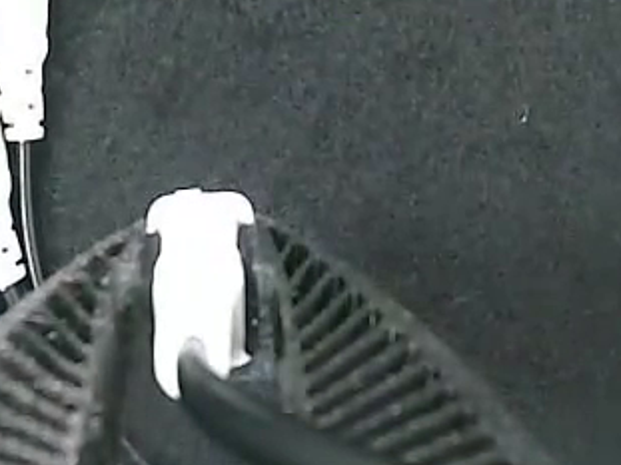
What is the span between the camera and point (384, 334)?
0.108 meters

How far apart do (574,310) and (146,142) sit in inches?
4.11

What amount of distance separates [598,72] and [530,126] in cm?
2.2

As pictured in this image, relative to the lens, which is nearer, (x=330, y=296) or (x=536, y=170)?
(x=330, y=296)

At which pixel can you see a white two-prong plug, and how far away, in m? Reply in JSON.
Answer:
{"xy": [196, 238], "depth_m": 0.128}

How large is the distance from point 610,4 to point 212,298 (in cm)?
14.4

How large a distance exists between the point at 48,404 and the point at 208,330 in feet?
0.098

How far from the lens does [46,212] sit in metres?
0.192

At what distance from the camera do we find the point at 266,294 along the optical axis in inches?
4.75

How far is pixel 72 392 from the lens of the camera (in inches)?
3.87

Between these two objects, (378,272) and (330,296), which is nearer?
(330,296)

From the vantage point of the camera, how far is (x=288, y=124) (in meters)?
0.203

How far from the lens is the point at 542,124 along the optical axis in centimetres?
21.5

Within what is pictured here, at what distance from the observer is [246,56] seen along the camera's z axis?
202 mm

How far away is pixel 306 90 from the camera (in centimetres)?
20.4

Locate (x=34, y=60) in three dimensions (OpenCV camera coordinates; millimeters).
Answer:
(-57, -36, 184)

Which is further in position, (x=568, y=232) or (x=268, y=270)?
(x=568, y=232)

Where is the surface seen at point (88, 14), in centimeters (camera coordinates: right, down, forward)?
(-4.9, -4.8, 19.5)
